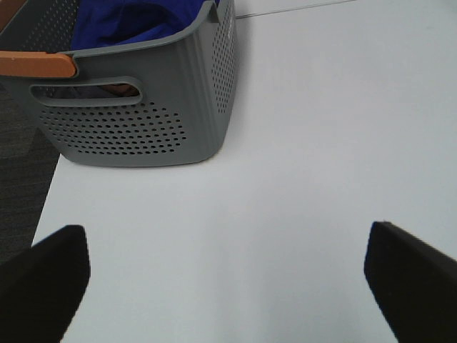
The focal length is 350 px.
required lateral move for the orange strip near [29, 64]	left
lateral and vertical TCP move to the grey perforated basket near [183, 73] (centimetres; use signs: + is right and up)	(-4.0, 2.5)
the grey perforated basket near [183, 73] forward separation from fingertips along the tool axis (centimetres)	25.4
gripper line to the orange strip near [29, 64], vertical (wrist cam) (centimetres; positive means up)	3.4
